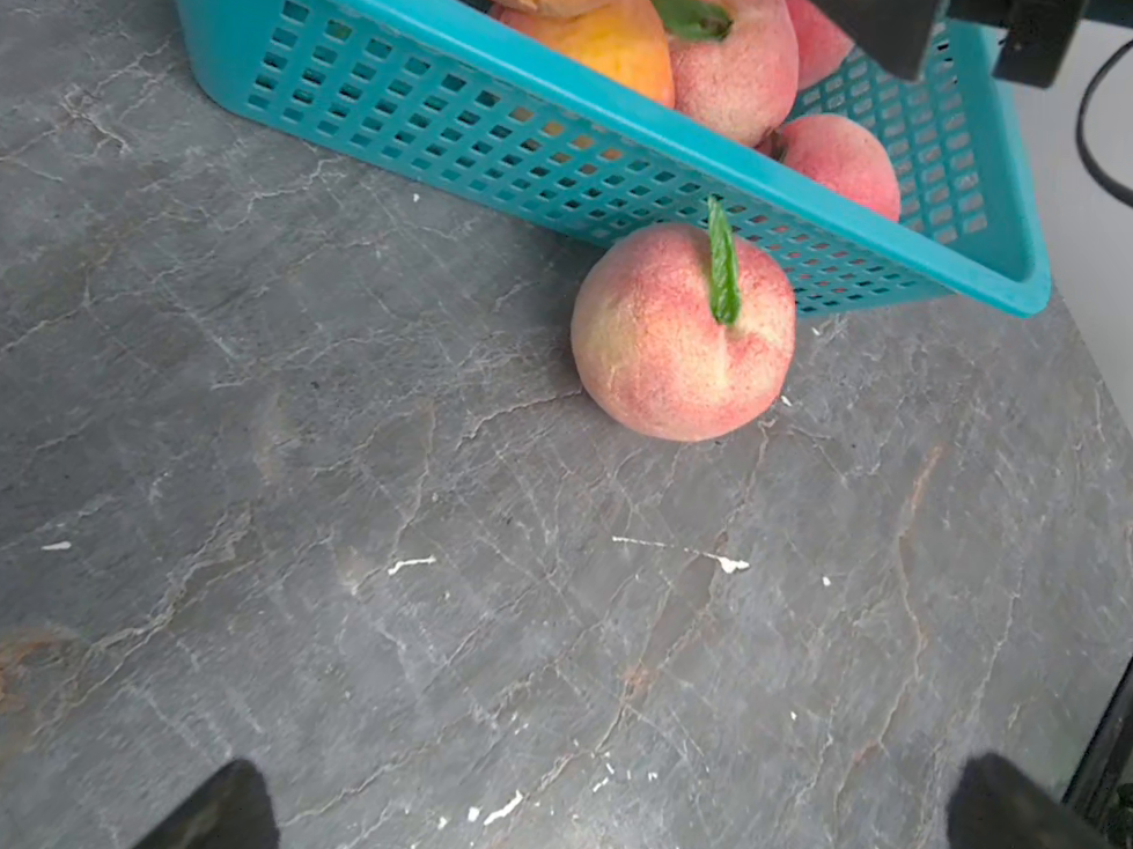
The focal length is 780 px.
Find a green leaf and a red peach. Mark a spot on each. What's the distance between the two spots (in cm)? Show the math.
Green leaf: pixel (721, 224), depth: about 25.8 cm
Red peach: pixel (682, 375), depth: about 25.2 cm
Offset across the image: about 4.9 cm
Depth offset = 25.8 - 25.2 = 0.6 cm
Total distance = sqrt(offset across the image^2 + depth offset^2) = sqrt(4.9^2 + 0.6^2) = 4.9 cm
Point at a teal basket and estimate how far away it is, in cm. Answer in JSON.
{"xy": [328, 46], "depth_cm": 20.7}
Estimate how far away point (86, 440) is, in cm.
20.4
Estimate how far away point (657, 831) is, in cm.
26.1
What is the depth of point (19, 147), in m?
0.217
